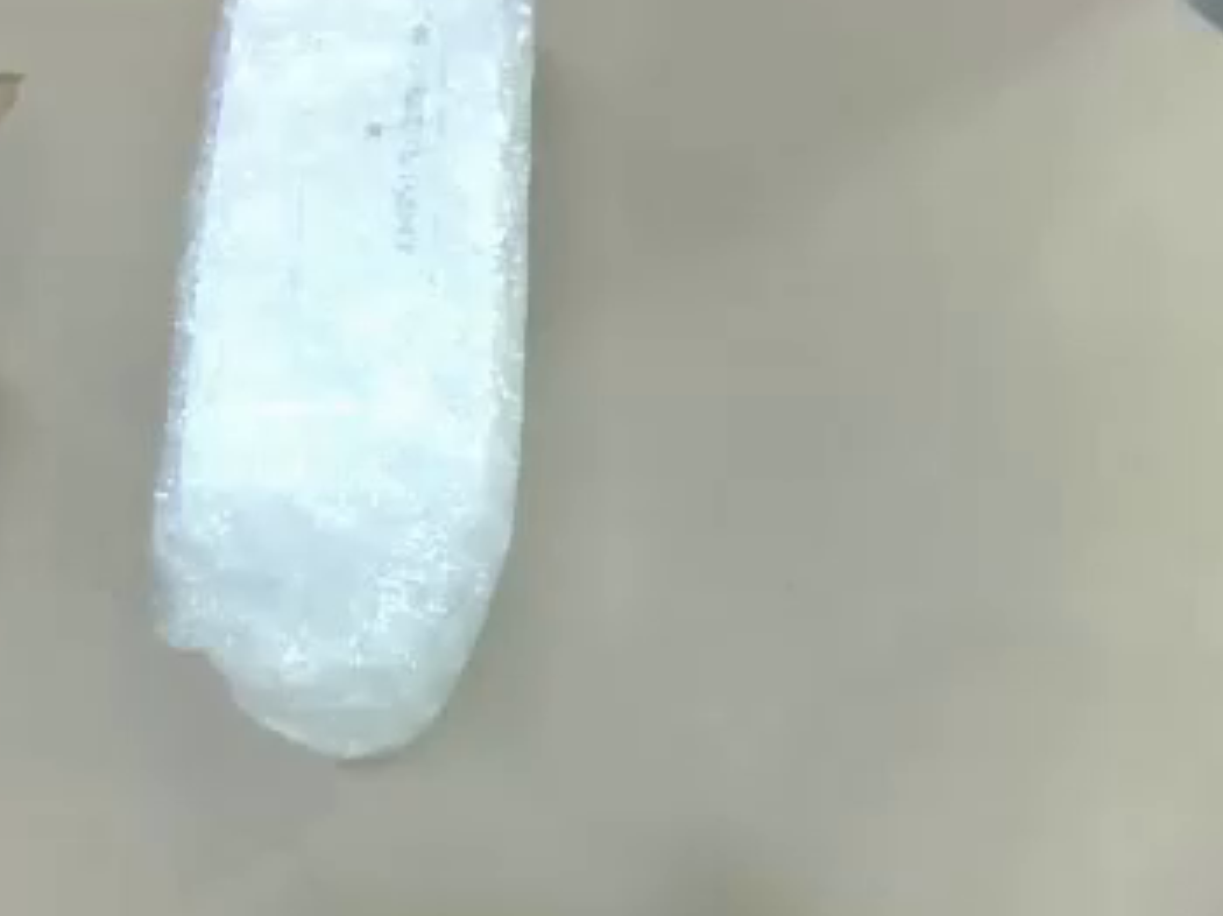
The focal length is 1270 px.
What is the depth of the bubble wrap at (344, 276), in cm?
19.7
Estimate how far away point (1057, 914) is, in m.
0.26
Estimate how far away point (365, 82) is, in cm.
19.0
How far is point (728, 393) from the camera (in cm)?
26.9
